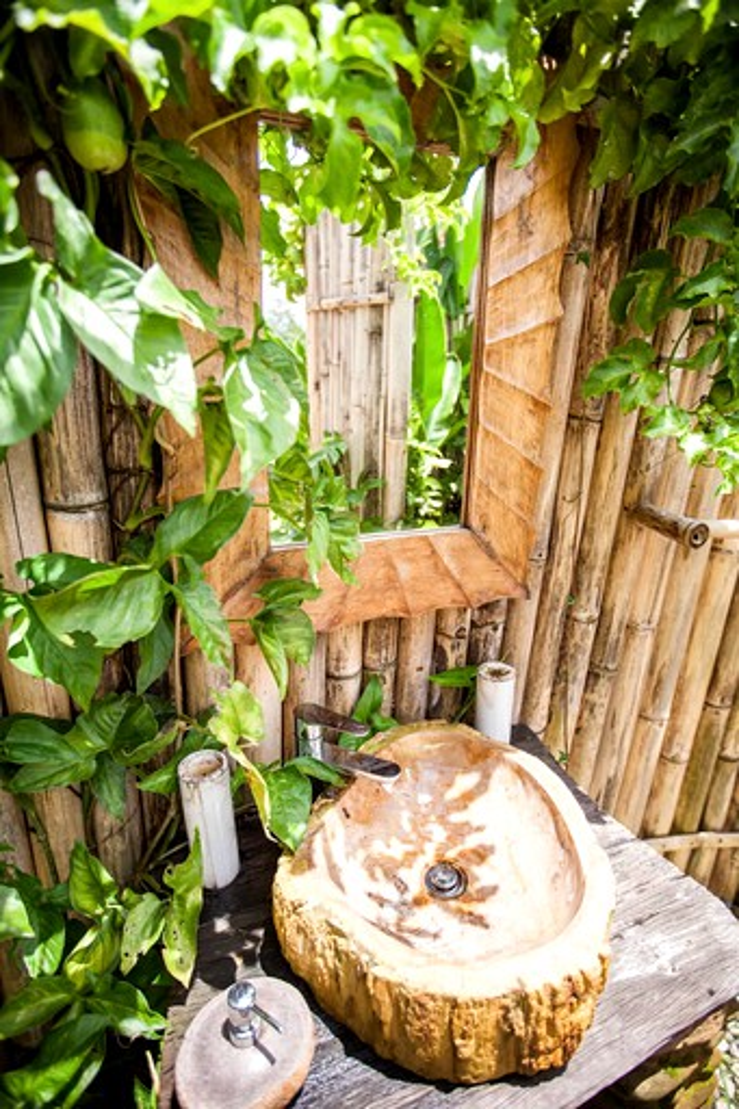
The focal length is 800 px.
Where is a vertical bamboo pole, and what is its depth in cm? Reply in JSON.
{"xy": [558, 466], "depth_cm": 120.6}
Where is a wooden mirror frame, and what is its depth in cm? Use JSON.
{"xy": [493, 393], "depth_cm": 110.9}
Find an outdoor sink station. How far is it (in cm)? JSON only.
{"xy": [451, 906], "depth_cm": 100.0}
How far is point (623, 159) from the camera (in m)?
0.955
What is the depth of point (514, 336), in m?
1.078
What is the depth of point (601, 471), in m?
1.233
